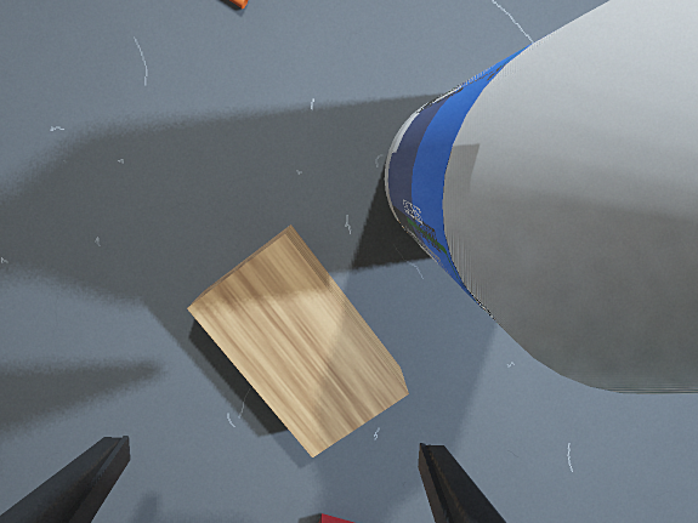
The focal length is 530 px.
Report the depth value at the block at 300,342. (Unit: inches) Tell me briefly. Roughly 8.0 inches.
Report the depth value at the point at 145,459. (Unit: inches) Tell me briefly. Roughly 9.8 inches.
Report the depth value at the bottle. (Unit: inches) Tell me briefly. Roughly 2.5 inches.
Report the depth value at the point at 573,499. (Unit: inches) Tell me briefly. Roughly 9.8 inches.
